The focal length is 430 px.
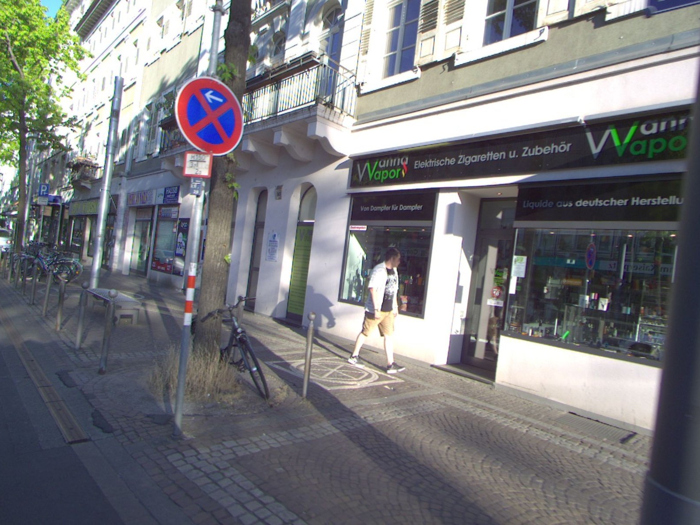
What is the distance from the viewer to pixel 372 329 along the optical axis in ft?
22.2

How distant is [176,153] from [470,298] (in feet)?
34.5

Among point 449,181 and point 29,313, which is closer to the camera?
point 449,181

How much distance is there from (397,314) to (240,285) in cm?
652

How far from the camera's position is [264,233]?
12.7 meters

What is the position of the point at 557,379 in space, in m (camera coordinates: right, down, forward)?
(2.80, 1.53, 5.80)

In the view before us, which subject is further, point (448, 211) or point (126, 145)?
point (126, 145)

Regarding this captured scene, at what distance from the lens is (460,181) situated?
725cm

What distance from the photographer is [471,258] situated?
25.2 ft

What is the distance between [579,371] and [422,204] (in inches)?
143

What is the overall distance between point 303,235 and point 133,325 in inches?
170

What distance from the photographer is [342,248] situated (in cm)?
921

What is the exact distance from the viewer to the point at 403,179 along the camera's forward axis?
26.5ft

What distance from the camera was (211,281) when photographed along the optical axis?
3.96m

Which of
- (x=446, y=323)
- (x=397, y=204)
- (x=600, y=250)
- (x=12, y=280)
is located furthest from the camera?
(x=12, y=280)

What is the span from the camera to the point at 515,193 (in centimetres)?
699

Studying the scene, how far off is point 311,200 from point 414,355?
5153 millimetres

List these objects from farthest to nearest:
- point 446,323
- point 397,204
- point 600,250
1. point 600,250
2. point 397,204
3. point 446,323

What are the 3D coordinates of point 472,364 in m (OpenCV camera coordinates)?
(2.17, 1.73, 7.57)

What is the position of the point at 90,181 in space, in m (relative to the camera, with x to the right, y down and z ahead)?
(-15.11, -4.54, 25.23)

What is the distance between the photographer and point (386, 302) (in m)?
6.72

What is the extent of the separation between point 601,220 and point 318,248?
19.0ft

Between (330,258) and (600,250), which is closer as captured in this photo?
(330,258)
